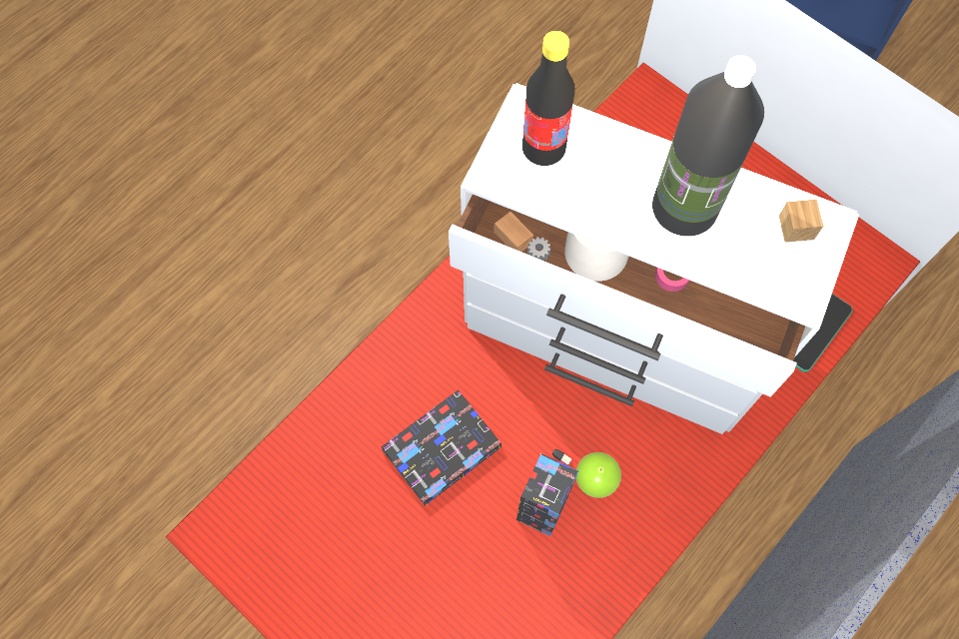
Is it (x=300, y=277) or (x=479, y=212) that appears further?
(x=300, y=277)

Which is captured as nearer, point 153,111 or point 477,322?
point 477,322

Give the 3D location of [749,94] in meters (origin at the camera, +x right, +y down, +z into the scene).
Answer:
(0.289, -0.241, 1.091)

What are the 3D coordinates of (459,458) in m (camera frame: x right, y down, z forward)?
(-0.034, 0.233, 1.708)

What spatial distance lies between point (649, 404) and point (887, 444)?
2.309 feet

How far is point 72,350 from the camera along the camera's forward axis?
8.982ft

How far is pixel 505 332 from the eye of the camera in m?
1.75

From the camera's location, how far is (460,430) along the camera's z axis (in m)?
1.73

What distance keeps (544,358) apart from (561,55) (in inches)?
28.20

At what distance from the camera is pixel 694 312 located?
1.43m

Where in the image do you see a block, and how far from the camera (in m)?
[800, 221], 1.304 m

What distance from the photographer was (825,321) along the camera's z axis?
71.68 inches

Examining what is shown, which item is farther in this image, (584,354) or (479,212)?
(584,354)

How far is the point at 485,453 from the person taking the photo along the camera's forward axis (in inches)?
67.37

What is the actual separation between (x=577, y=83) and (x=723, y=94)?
6.616 feet

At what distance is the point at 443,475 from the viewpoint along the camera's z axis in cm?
169.7

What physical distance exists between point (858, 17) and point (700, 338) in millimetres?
1411

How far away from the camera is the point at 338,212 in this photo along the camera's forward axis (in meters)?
2.89
